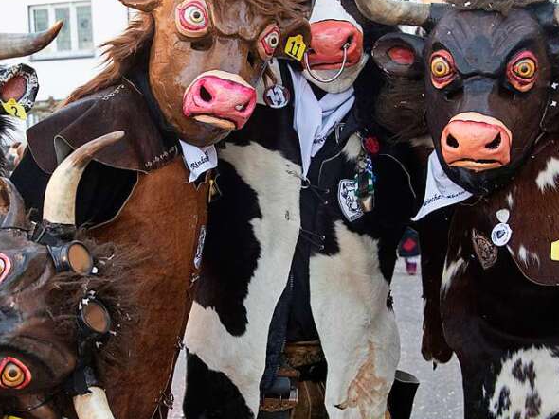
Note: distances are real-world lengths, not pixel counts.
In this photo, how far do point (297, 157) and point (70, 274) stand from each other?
118cm

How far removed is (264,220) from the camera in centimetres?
300

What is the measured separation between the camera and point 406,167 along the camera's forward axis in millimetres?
3109

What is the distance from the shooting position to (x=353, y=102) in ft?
10.2

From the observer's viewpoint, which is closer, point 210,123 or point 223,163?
point 210,123

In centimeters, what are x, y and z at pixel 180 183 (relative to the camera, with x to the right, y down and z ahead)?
(-28, -7, 272)

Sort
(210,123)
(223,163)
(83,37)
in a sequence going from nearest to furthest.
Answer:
(210,123) < (223,163) < (83,37)

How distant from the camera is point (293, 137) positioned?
9.99 ft

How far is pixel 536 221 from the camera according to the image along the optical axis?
8.83 ft

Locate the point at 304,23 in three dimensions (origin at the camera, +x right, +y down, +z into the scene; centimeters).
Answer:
(7, -54, 277)

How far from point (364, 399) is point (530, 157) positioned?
0.93 m

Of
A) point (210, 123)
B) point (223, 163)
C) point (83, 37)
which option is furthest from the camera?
point (83, 37)

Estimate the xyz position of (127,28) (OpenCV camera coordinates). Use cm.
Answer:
(-45, -54, 282)

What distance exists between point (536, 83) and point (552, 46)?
136 mm

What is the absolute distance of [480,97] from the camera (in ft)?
8.52

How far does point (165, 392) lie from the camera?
286cm

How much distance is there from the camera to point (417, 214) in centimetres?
308

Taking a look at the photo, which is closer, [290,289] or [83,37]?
[290,289]

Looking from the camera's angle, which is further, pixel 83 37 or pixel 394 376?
pixel 83 37

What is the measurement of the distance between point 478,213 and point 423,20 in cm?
59

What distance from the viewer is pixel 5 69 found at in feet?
10.0

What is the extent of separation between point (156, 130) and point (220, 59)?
281 mm

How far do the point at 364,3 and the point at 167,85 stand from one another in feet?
2.15
